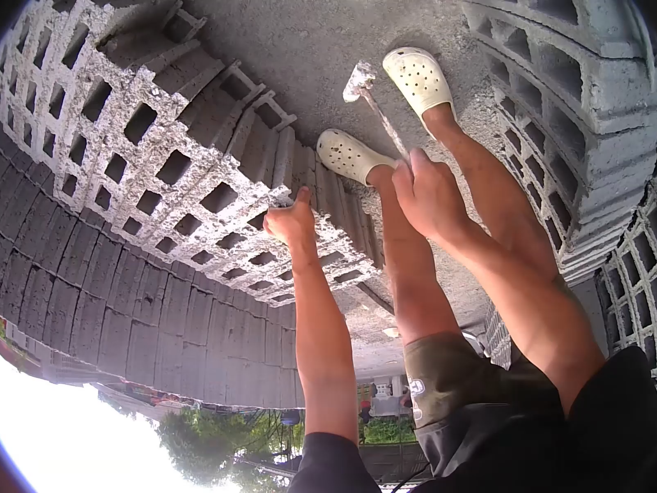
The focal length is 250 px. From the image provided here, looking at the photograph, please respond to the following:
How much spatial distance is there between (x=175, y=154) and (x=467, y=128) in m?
0.675

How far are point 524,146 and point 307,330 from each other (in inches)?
23.27

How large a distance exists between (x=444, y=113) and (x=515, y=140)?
0.205 m

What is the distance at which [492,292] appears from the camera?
226mm

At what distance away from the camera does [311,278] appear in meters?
0.365

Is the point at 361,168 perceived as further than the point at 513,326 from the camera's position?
Yes

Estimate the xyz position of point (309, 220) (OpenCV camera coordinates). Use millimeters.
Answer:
(-31, -43, 412)

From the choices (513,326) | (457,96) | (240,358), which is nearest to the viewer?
(513,326)

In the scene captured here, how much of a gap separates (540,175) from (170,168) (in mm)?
724

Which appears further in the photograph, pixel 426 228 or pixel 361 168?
pixel 361 168

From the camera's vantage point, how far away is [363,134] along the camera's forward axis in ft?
1.914

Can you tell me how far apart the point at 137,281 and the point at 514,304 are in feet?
3.019

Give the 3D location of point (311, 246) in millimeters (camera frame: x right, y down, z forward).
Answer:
(-28, -1, 404)

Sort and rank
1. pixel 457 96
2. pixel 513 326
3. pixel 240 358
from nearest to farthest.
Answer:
pixel 513 326 → pixel 457 96 → pixel 240 358

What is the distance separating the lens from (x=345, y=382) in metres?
0.289

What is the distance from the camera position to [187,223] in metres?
0.479

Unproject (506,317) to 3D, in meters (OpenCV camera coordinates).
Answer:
(0.190, 0.077, 0.213)

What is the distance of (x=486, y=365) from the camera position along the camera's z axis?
0.308 metres

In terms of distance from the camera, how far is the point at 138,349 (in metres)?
0.561

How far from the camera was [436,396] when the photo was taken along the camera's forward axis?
306mm

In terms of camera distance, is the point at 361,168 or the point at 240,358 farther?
the point at 240,358

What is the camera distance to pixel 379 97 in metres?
0.498

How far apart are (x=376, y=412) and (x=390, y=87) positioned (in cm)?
650.0
